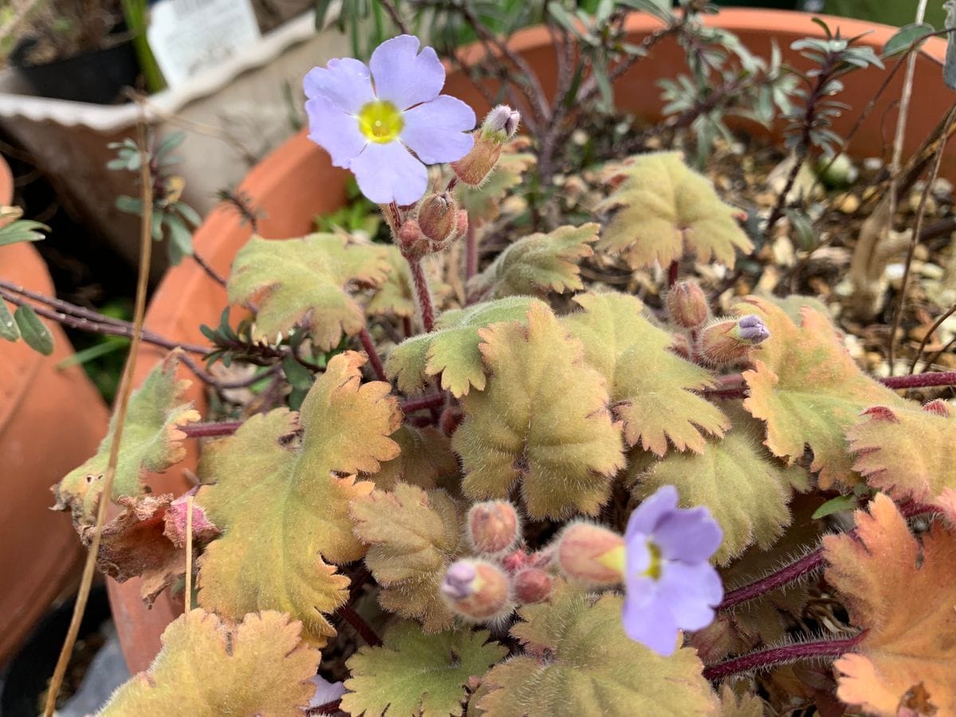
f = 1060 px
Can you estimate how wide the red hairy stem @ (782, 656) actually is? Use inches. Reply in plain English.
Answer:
The red hairy stem @ (782, 656) has a width of 0.1in.
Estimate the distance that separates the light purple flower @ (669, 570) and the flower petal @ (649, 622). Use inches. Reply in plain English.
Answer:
The light purple flower @ (669, 570) and the flower petal @ (649, 622) sit about 0.3in from each other.
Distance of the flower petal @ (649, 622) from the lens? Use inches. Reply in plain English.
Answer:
Seen from the camera, the flower petal @ (649, 622) lies at a depth of 5.4in.
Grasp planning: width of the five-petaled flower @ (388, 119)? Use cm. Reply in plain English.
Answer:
The breadth of the five-petaled flower @ (388, 119) is about 2.4cm.
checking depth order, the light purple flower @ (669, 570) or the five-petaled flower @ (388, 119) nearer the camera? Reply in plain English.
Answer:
Weighing the light purple flower @ (669, 570) against the five-petaled flower @ (388, 119) for camera distance, the nearer is the light purple flower.
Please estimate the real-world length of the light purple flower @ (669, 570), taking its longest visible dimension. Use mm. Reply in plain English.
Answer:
Taking its longest dimension, the light purple flower @ (669, 570) measures about 22mm.
